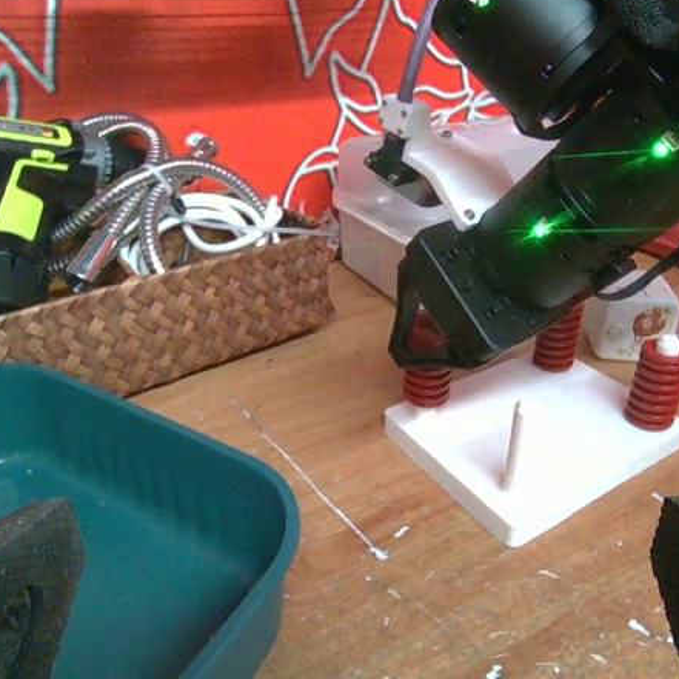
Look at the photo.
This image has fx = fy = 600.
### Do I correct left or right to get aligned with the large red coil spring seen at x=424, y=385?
Right.

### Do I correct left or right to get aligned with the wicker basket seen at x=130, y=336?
Left.

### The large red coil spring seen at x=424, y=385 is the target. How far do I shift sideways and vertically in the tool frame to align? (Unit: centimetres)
Right by 3.4 cm; down by 12.1 cm.

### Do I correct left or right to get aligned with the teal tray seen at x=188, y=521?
Left.

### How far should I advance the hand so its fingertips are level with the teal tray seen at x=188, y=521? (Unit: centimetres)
15.8 cm.

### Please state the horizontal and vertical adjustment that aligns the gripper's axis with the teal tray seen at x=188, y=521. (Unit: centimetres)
Left by 9.1 cm; down by 15.5 cm.

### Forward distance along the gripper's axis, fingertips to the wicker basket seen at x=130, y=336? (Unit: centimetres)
28.2 cm.

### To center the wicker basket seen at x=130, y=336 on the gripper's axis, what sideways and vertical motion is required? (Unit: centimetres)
Left by 15.8 cm; down by 11.3 cm.

